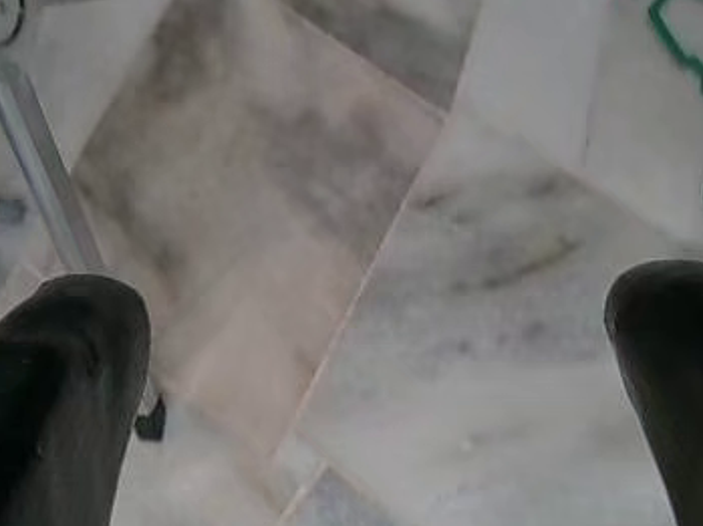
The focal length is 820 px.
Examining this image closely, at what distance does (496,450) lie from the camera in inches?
25.31

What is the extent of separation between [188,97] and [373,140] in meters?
0.185

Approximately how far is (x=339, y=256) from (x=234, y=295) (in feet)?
0.318

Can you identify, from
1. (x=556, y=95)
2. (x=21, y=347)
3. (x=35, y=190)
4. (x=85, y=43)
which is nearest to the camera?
(x=21, y=347)

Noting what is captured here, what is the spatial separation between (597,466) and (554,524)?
0.178ft

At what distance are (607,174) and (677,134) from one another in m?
0.066

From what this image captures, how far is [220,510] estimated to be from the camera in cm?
66.8

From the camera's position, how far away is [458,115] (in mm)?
723

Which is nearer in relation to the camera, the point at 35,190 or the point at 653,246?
the point at 35,190

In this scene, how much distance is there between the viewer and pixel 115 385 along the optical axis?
0.283ft

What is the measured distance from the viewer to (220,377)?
2.287ft

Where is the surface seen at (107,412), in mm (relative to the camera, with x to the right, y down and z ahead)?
(-25, 15, 83)

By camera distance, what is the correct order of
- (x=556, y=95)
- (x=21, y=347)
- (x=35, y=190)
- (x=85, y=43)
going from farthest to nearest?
(x=85, y=43)
(x=556, y=95)
(x=35, y=190)
(x=21, y=347)

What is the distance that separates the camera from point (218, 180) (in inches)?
29.40

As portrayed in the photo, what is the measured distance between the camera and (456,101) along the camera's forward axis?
2.386 ft

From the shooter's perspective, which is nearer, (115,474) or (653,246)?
(115,474)

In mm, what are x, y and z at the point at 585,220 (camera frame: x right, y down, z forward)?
(191, -34, 679)

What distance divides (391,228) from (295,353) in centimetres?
13.4

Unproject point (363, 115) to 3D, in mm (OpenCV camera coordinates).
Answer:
(11, -131, 740)

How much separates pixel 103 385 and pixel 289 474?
0.606 metres

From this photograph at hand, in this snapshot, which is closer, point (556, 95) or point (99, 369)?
point (99, 369)

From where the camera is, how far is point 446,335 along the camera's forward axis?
674 millimetres

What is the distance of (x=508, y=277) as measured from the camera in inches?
26.67
